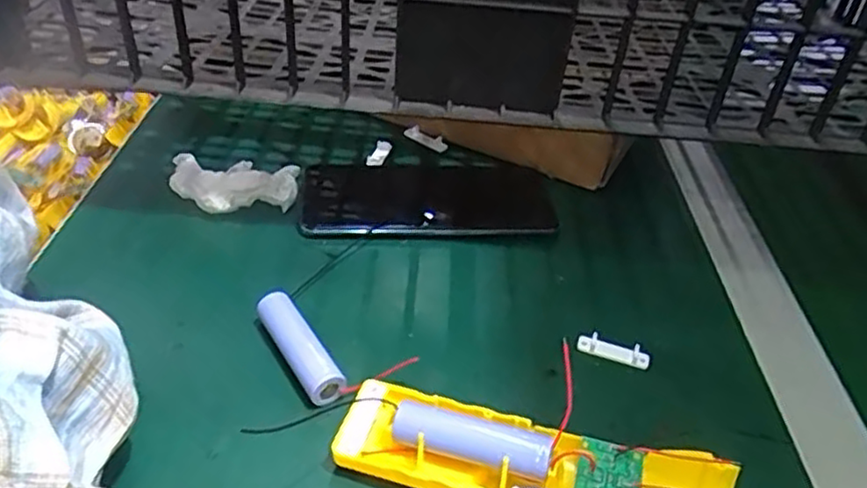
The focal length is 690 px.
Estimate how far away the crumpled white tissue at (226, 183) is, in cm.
43.4
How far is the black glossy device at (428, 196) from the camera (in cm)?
45.5
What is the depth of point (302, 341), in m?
0.330
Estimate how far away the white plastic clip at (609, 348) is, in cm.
36.5
